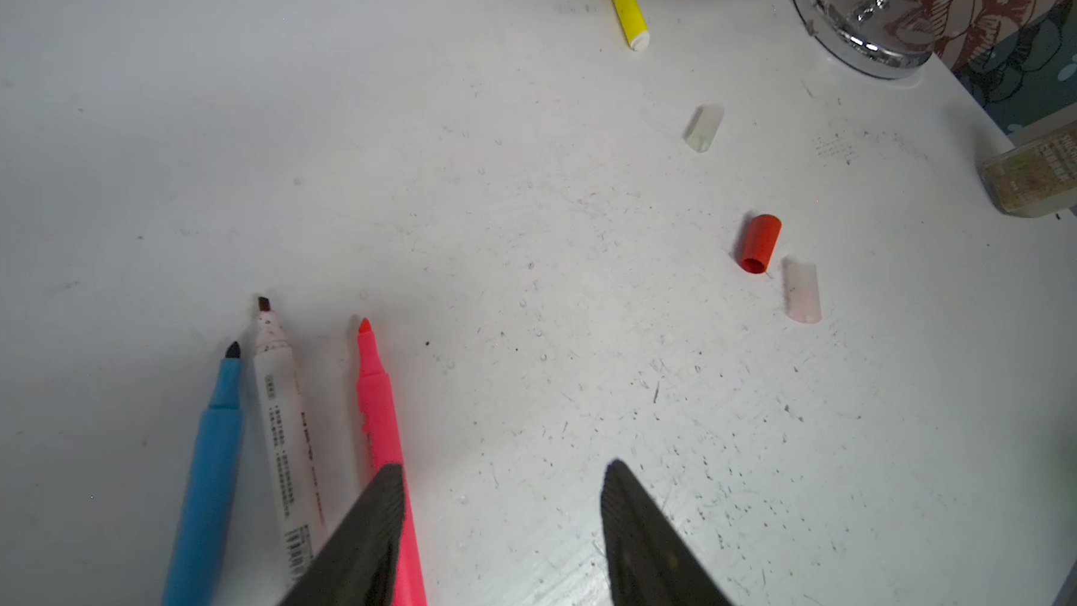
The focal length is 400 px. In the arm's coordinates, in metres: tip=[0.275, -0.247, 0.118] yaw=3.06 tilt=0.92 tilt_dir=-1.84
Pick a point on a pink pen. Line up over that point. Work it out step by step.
Pink pen: at (375, 416)
Where the gripper would land: (445, 463)
Offset right in the picture ≈ -0.034 m
Offset up in the picture ≈ 0.017 m
Picture right, in the arm's axes = (cos(yaw), sin(yaw)) = (cos(3.06), sin(3.06)) = (-0.997, 0.082)
Picture up, in the arm's axes = (-sin(yaw), cos(yaw)) = (-0.082, -0.997)
Move = offset right × picture right + offset up × picture up = -0.034 × (-0.997, 0.082) + 0.017 × (-0.082, -0.997) = (0.033, -0.020) m
Goal = tip + move = (0.275, -0.247) + (0.033, -0.020) = (0.308, -0.267) m
Distance to move = √(0.033² + (-0.020)²) = 0.039 m
Lined up to begin with (within 0.02 m)? 0.039 ≥ 0.02, so no
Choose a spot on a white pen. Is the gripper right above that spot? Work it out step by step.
White pen: at (287, 439)
Where the gripper would land: (445, 463)
Offset right in the picture ≈ -0.067 m
Offset up in the picture ≈ 0.009 m
Picture right, in the arm's axes = (cos(yaw), sin(yaw)) = (cos(3.06), sin(3.06)) = (-0.997, 0.082)
Picture up, in the arm's axes = (-sin(yaw), cos(yaw)) = (-0.082, -0.997)
Move = offset right × picture right + offset up × picture up = -0.067 × (-0.997, 0.082) + 0.009 × (-0.082, -0.997) = (0.066, -0.014) m
Goal = tip + move = (0.275, -0.247) + (0.066, -0.014) = (0.341, -0.261) m
Distance to move = √(0.066² + (-0.014)²) = 0.067 m
Lined up (within 0.02 m)? 0.067 ≥ 0.02, so no
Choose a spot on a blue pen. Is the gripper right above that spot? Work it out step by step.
Blue pen: at (210, 471)
Where the gripper would land: (445, 463)
Offset right in the picture ≈ -0.093 m
Offset up in the picture ≈ -0.003 m
Picture right, in the arm's axes = (cos(yaw), sin(yaw)) = (cos(3.06), sin(3.06)) = (-0.997, 0.082)
Picture up, in the arm's axes = (-sin(yaw), cos(yaw)) = (-0.082, -0.997)
Move = offset right × picture right + offset up × picture up = -0.093 × (-0.997, 0.082) + (-0.003) × (-0.082, -0.997) = (0.093, -0.005) m
Goal = tip + move = (0.275, -0.247) + (0.093, -0.005) = (0.368, -0.252) m
Distance to move = √(0.093² + (-0.005)²) = 0.093 m
Lined up (within 0.02 m)? 0.093 ≥ 0.02, so no
